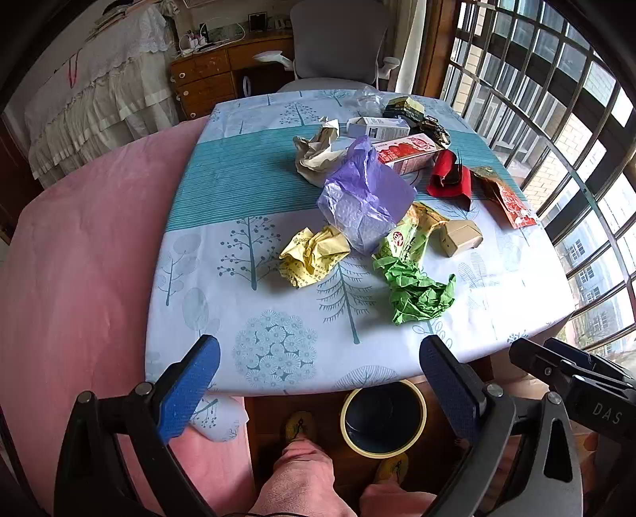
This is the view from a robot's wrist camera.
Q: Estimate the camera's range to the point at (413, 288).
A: 228 millimetres
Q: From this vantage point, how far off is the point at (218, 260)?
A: 286 millimetres
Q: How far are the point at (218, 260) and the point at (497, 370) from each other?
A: 973 millimetres
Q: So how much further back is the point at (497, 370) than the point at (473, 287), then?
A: 409 millimetres
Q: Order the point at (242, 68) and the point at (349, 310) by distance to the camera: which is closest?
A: The point at (349, 310)
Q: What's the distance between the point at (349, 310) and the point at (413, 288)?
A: 72 millimetres
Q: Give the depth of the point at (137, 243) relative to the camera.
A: 465 millimetres
